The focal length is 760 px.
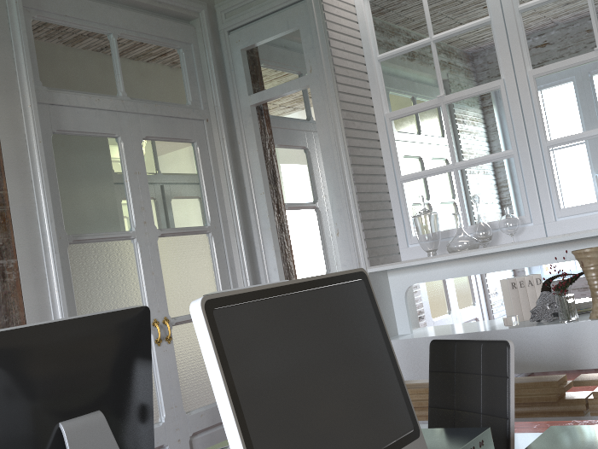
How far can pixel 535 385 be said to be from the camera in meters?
3.17

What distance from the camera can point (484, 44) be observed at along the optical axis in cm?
358

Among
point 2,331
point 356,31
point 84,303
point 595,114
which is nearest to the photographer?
point 2,331

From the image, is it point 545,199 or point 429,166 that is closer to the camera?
point 545,199

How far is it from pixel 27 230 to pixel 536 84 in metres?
2.27

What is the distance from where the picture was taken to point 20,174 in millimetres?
2833

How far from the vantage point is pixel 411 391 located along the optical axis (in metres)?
3.49

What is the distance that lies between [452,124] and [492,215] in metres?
0.48

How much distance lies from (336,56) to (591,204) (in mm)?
1354

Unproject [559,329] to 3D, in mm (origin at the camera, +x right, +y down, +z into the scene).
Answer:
(1049, 425, 3088)

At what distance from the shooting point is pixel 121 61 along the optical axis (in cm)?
347

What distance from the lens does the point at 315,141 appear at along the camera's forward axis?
469 cm

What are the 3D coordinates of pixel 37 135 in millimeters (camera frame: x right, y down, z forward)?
(-1015, -347, 2904)

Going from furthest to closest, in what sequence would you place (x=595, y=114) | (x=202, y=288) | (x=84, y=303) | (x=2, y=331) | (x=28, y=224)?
(x=202, y=288)
(x=595, y=114)
(x=84, y=303)
(x=28, y=224)
(x=2, y=331)

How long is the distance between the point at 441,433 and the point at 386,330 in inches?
30.8

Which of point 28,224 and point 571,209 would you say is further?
point 571,209

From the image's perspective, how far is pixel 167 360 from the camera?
335cm

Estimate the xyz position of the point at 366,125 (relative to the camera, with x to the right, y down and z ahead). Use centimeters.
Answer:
(34, -50, 379)

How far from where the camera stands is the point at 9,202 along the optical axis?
278 centimetres

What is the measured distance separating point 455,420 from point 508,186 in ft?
4.48

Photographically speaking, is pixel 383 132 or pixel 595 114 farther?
pixel 383 132

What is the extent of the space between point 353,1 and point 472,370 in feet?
7.14

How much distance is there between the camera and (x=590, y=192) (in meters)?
3.34
